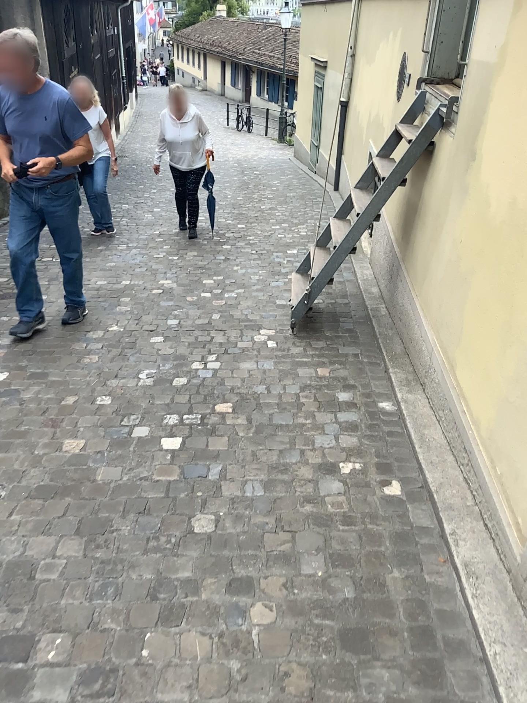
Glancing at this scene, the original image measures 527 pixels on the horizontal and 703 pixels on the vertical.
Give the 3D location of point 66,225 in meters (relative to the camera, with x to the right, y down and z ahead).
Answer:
(-1.21, -0.73, 3.60)

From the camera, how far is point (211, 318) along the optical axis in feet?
13.1

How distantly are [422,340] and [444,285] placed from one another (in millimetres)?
393

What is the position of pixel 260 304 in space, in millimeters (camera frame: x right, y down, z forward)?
(-12, -285, 4285)

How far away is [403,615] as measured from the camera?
171cm

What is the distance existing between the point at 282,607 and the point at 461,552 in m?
0.61

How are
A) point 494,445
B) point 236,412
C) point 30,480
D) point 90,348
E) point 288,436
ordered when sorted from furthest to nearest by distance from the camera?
1. point 90,348
2. point 236,412
3. point 288,436
4. point 30,480
5. point 494,445

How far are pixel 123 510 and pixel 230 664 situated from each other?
0.75 meters

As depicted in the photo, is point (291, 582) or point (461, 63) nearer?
point (291, 582)

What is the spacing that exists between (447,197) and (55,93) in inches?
85.9

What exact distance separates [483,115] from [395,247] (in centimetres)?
166

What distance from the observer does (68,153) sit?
3.37 metres

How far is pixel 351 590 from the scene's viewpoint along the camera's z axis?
179 cm

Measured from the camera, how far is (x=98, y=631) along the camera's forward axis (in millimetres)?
1640

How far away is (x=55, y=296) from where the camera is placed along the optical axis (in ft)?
13.9

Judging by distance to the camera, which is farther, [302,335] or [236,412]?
[302,335]

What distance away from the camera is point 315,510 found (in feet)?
7.03

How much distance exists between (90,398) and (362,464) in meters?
1.39

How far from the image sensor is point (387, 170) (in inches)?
132

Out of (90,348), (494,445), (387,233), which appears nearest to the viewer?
(494,445)

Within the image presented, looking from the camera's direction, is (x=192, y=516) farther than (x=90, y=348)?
No

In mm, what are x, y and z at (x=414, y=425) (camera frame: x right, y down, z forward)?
(692, 372, 2670)

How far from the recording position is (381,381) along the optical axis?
3131 mm
